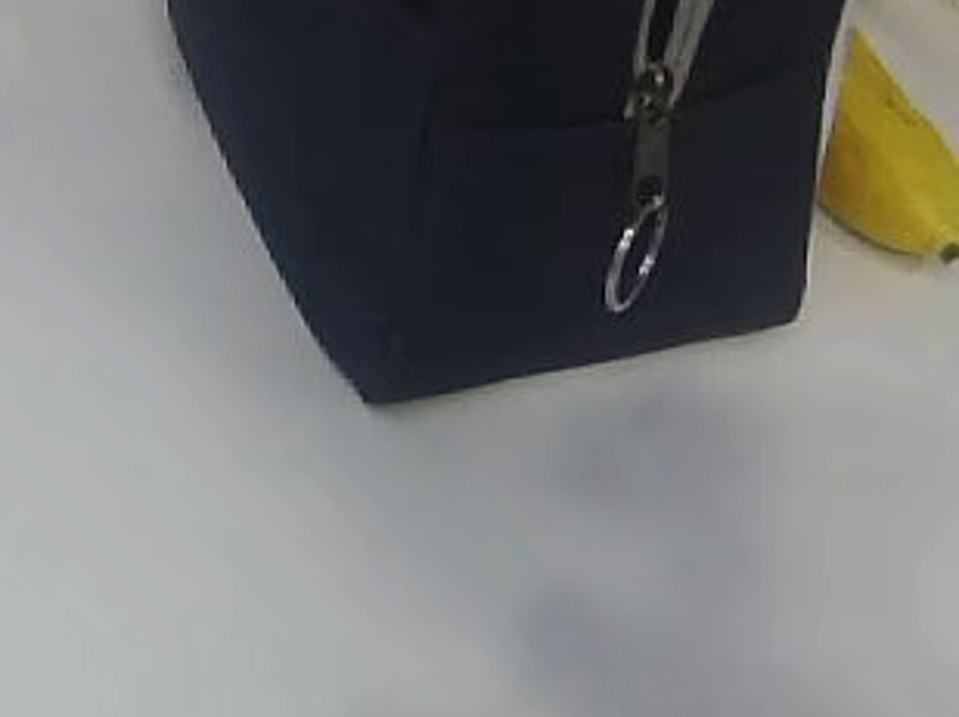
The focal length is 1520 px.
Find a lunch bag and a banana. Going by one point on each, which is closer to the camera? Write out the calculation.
Lunch bag: pixel (510, 91), depth: about 36.1 cm
Banana: pixel (892, 184), depth: about 46.5 cm
Depths: 36.1 < 46.5
Answer: lunch bag
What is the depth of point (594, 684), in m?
0.38
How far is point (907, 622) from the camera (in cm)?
39.8
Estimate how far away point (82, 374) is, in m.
0.44
